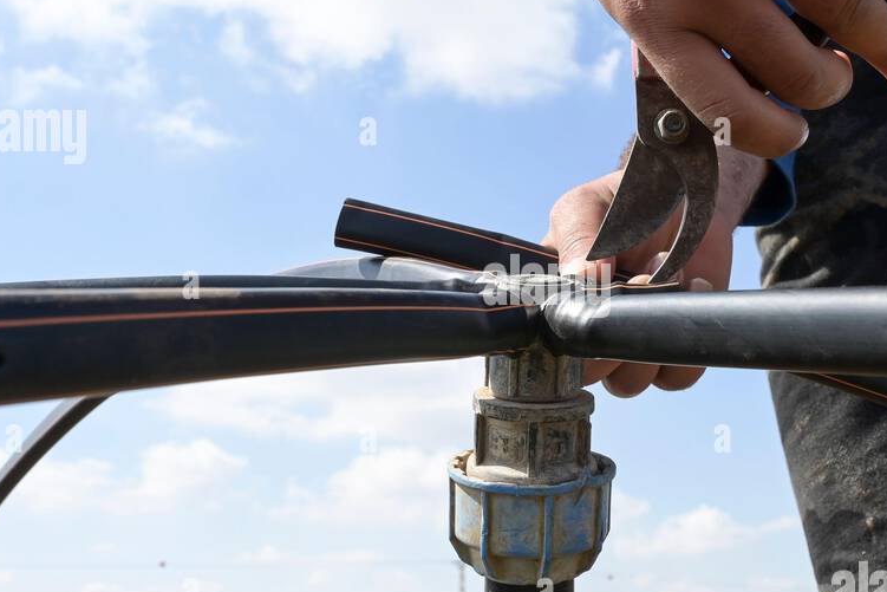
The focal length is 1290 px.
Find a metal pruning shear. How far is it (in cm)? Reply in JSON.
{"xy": [693, 145], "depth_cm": 57.8}
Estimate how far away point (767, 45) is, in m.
0.520
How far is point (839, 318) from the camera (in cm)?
38.8
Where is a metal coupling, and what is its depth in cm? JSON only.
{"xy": [530, 474], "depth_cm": 55.3}
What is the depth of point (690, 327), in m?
0.444
